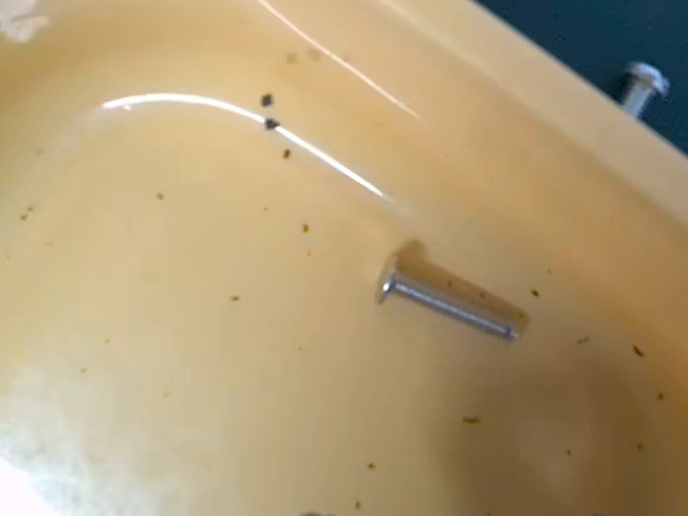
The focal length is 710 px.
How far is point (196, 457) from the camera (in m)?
0.128
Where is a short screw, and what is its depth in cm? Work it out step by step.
Location: (439, 301)
Endpoints: (381, 277), (519, 317)
Span in the image = √((519 − 381)² + (317 − 277)²) = 144 px
True span ≈ 2.8 cm
Distance from the camera = focal length × true span ÷ span in the image = 710 × 2.8 ÷ 144 = 13.8 cm
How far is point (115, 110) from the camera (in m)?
0.130
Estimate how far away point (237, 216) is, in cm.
13.3
